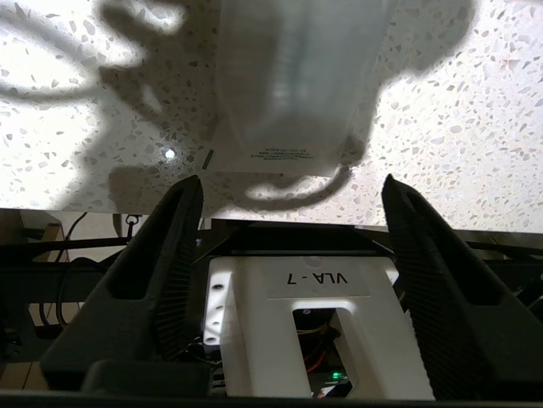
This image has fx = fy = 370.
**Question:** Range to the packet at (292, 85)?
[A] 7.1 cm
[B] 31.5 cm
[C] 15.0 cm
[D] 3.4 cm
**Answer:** [C]

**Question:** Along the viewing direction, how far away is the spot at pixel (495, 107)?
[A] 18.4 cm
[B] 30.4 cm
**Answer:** [A]

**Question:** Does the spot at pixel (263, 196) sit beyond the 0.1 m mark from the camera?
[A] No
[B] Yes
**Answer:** [B]

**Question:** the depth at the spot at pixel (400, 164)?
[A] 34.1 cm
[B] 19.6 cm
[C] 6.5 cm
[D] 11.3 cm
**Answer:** [B]

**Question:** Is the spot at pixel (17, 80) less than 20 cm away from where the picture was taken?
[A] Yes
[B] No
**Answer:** [A]

